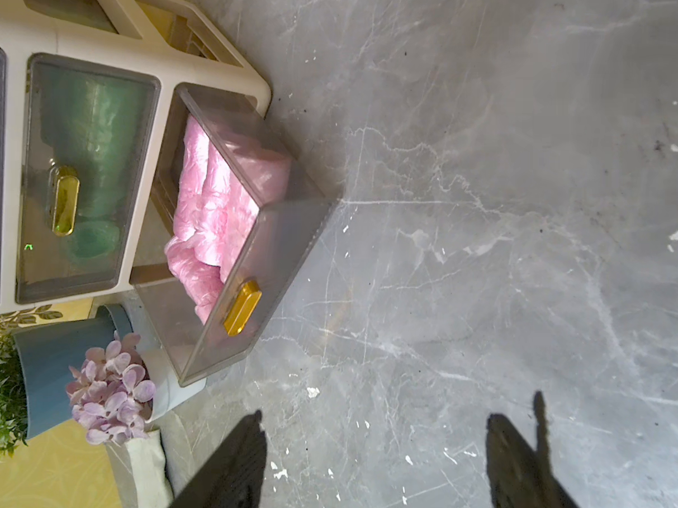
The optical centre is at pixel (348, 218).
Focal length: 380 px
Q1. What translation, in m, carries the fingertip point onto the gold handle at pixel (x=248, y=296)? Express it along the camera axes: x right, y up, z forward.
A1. (-0.081, 0.002, 0.164)

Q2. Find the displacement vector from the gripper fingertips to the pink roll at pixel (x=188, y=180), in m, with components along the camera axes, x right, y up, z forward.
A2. (-0.148, 0.082, 0.218)

